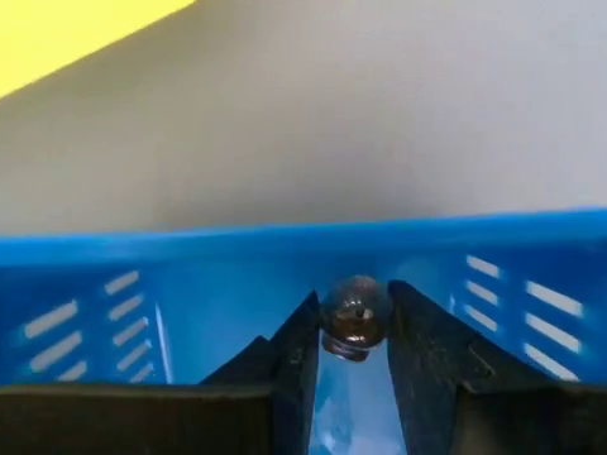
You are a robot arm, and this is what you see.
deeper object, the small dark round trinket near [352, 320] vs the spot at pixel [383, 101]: The spot at pixel [383, 101].
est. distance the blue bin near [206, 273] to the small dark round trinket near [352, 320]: 0.05 metres.
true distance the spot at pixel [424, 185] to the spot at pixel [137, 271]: 0.08 metres.
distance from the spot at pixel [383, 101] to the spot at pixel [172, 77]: 0.06 metres.
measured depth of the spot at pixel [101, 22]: 0.11 metres.
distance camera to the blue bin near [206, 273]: 0.12 metres.
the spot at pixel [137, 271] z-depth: 0.11 metres.
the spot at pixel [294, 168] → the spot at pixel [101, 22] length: 0.06 metres.
